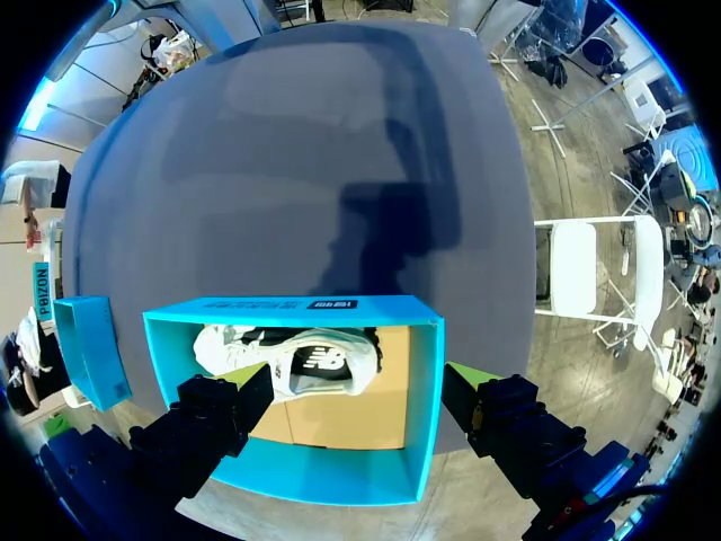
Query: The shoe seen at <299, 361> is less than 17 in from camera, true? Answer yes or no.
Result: yes
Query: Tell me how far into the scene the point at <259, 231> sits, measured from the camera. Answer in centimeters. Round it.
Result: 35 cm.
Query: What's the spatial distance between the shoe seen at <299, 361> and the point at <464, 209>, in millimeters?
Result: Around 335 mm.
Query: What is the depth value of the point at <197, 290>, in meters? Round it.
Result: It's 0.36 m away.
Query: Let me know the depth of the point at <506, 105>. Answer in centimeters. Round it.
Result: That's 32 cm.
